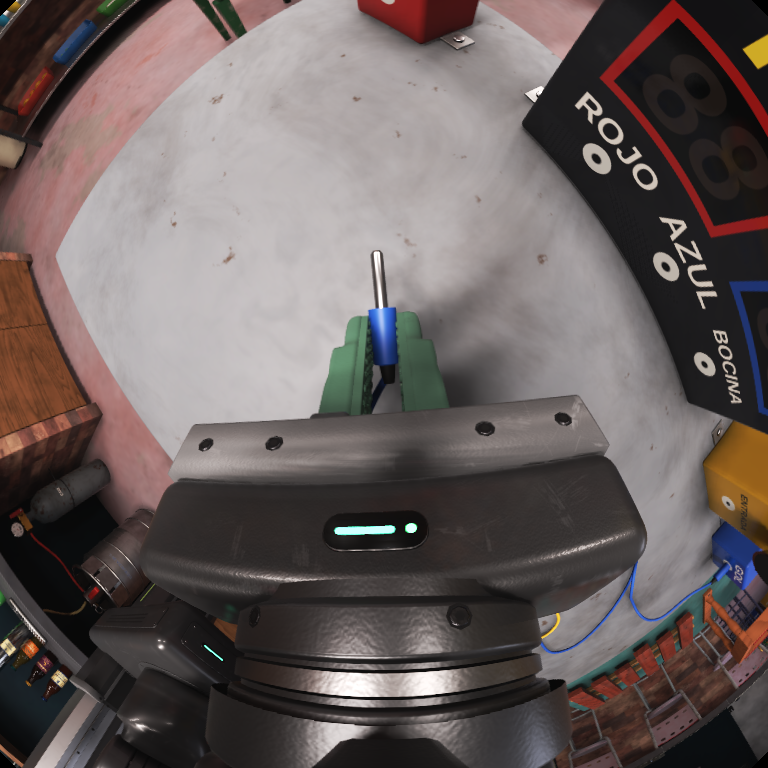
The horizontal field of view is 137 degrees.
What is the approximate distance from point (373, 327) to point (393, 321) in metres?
0.010

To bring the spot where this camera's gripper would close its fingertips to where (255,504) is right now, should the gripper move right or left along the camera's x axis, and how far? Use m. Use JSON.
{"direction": "left", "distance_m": 0.027}

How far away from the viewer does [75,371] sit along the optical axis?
1122 millimetres

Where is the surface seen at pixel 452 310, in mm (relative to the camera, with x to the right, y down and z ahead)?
(47, -51, 214)

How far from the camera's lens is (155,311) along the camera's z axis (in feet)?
0.730

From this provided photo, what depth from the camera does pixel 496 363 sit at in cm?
22.0

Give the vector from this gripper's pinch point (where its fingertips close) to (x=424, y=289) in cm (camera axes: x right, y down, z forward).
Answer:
(2.8, -3.8, 5.1)

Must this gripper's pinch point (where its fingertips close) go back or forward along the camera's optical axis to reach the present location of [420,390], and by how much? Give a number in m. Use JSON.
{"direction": "back", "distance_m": 0.058}

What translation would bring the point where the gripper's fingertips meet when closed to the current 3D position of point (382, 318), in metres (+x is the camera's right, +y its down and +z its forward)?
(-0.001, -0.004, -0.011)

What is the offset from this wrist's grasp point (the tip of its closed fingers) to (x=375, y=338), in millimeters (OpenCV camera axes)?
(-4, 5, -7)

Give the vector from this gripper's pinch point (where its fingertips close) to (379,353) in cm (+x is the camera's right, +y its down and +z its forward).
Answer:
(-0.2, 1.2, -0.6)

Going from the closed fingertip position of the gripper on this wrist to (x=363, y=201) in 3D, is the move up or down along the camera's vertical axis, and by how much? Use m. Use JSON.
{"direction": "up", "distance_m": 0.102}

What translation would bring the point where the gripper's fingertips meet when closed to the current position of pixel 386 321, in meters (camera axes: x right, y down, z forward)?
(0.001, -0.003, -0.010)

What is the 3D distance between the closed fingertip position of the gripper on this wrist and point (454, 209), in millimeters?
115

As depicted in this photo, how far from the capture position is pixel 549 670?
0.304 metres

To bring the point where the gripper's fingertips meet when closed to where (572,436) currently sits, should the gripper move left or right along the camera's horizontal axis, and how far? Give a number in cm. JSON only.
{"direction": "right", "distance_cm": 4.4}

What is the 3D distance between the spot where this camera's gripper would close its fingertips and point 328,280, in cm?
7.9

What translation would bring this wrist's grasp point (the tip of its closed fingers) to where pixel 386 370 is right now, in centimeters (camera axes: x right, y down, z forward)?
(0.1, 2.0, -0.2)

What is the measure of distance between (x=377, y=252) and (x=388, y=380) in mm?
64
